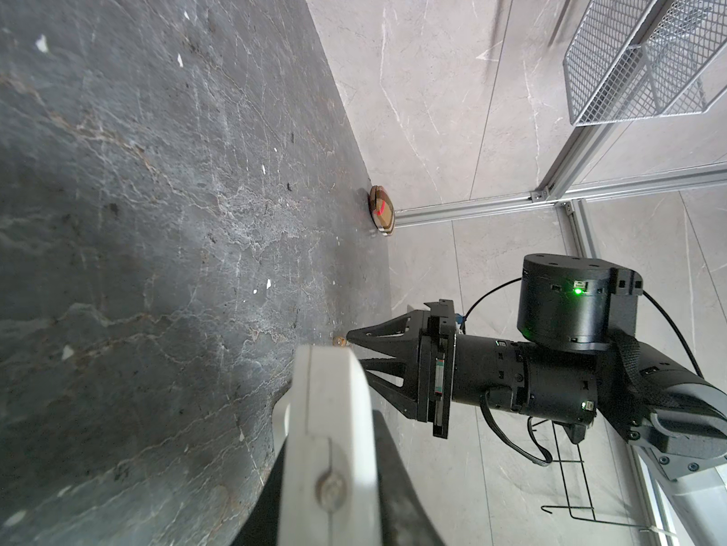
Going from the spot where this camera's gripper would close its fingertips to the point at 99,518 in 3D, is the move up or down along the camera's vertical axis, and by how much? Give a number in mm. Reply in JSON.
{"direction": "down", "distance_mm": 19}

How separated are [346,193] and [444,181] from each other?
0.401m

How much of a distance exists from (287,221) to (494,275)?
0.719 m

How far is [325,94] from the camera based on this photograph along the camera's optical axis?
1.149ft

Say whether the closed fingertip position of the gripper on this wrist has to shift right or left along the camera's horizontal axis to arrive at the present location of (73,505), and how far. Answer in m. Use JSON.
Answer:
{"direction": "left", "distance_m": 0.069}

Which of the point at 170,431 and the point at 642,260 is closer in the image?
the point at 170,431

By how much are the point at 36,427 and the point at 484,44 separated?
52.8 cm

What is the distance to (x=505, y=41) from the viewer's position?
41.1cm

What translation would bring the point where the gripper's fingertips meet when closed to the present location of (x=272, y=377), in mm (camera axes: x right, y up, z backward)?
(-47, -12, -88)

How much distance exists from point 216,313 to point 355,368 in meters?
0.093

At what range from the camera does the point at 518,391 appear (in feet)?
0.860

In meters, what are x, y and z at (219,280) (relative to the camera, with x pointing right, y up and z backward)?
(-0.069, -0.003, -0.141)

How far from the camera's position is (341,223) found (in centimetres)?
37.1

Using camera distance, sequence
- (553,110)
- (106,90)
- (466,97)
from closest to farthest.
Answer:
(106,90) < (466,97) < (553,110)

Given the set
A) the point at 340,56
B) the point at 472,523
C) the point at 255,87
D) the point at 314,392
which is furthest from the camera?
the point at 472,523

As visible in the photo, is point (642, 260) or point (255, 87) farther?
point (642, 260)

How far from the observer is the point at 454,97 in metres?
0.494

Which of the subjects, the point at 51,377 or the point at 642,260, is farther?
the point at 642,260

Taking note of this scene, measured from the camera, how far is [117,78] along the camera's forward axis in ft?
0.313

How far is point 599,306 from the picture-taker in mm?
237

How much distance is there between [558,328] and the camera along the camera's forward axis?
0.244 metres

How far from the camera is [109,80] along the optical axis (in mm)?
93

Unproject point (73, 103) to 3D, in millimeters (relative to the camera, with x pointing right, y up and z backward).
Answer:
(-86, 47, -82)

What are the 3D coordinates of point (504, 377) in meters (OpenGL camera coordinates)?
(0.113, -0.079, -0.262)

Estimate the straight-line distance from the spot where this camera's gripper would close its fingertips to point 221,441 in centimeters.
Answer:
7.2

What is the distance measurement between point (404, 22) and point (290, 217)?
0.308 metres

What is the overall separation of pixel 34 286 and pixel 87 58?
68mm
